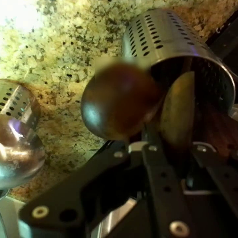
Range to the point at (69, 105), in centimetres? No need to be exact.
It's about 48 cm away.
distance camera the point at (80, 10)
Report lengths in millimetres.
I'd say 378 mm.
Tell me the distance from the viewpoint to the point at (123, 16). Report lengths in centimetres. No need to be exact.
38 cm or so.
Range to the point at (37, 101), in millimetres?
It's 466 mm away.
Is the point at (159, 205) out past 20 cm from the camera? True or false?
False.
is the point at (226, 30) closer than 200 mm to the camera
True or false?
False.
